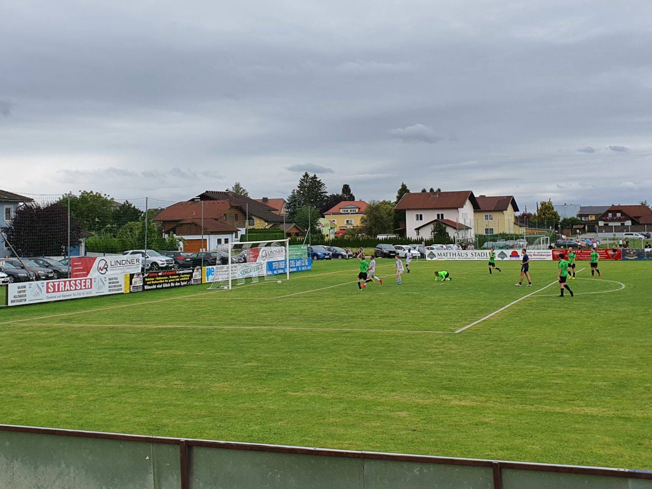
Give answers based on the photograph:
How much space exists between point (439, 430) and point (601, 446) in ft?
7.79

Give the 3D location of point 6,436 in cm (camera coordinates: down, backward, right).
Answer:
(209, -807, -350)

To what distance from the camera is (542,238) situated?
257 ft

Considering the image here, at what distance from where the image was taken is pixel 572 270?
37763 millimetres

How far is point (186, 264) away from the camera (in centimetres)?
5058

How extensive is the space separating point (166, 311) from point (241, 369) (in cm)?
1355

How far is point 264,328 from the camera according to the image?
2337 cm

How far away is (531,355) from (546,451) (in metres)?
7.68

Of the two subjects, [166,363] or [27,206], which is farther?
[27,206]

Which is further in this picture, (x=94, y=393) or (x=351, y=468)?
(x=94, y=393)

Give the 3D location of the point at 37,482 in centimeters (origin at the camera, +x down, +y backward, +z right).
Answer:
(255, -795, -310)

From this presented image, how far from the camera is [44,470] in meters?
7.92

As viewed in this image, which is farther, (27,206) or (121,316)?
(27,206)

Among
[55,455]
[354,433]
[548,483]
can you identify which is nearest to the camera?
[548,483]

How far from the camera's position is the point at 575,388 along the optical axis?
1356 centimetres

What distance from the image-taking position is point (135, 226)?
66985 mm

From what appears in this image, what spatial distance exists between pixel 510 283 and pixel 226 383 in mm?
26909

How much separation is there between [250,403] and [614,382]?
7163mm

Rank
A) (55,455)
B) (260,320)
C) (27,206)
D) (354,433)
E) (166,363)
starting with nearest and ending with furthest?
(55,455), (354,433), (166,363), (260,320), (27,206)

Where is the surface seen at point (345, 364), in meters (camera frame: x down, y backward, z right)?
(2.78, -16.65, 0.46)

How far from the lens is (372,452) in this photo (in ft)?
22.7

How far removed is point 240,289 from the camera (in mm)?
39065

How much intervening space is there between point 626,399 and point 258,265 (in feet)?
117
